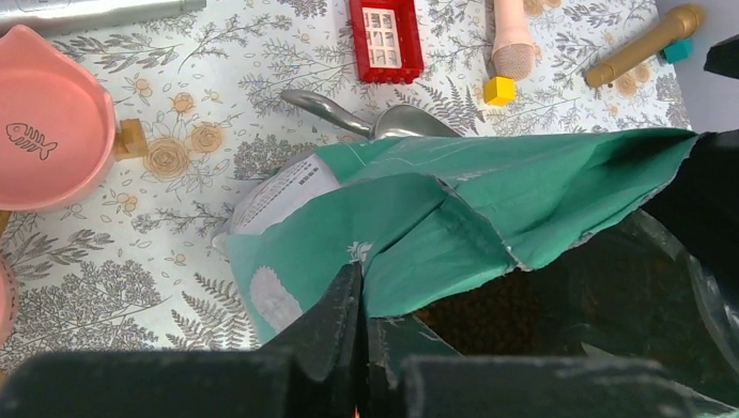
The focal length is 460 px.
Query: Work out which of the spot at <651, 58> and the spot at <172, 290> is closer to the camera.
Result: spot at <172, 290>
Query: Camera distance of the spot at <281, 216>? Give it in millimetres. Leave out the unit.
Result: 260
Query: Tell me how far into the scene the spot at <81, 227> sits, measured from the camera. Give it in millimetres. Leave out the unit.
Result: 389
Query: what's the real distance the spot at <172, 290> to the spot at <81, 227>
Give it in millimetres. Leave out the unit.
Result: 92
